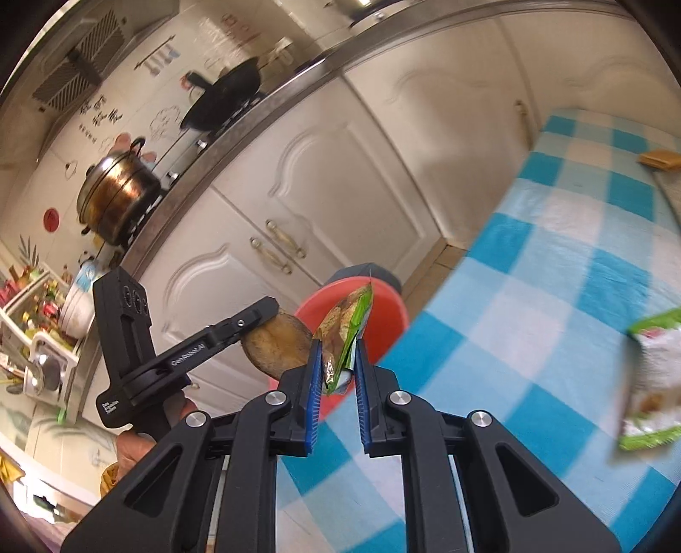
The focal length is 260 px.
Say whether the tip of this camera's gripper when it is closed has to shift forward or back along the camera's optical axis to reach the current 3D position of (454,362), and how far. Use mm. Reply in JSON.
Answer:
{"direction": "forward", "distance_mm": 26}

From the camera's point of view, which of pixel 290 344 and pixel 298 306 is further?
pixel 298 306

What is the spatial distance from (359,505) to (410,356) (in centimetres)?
11.3

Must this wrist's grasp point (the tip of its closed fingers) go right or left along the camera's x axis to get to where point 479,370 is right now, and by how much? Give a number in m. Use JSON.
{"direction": "right", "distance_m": 0.085}

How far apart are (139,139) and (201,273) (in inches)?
18.47

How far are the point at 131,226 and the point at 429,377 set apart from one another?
79.9 centimetres

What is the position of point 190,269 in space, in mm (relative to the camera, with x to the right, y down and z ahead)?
(-332, -28, 505)

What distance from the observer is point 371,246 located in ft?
2.417

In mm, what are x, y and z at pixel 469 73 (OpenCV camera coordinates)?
(212, -349, 295)

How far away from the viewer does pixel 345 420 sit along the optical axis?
17.4 cm

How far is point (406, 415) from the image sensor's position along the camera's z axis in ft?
0.223

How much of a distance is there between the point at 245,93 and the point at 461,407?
0.828 metres

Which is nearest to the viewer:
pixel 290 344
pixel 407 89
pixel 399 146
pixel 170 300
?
pixel 290 344

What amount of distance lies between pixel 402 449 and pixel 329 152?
0.621m

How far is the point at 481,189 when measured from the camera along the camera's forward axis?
1.754 ft

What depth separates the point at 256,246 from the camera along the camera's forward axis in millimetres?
565

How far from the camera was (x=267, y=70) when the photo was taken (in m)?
0.742

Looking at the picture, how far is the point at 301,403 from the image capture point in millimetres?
76

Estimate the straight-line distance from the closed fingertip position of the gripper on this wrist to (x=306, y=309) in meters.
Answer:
0.291

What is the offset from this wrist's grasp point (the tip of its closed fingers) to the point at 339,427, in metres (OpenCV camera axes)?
(-0.003, 0.071, 0.044)

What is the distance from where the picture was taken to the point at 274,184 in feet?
1.763

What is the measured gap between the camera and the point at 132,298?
0.564 feet

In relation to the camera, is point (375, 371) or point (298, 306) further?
point (298, 306)

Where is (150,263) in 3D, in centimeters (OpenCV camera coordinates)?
(-40.9, -4.0, 45.1)

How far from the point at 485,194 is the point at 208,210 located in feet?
2.063

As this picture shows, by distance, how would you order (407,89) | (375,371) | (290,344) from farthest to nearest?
(407,89)
(290,344)
(375,371)
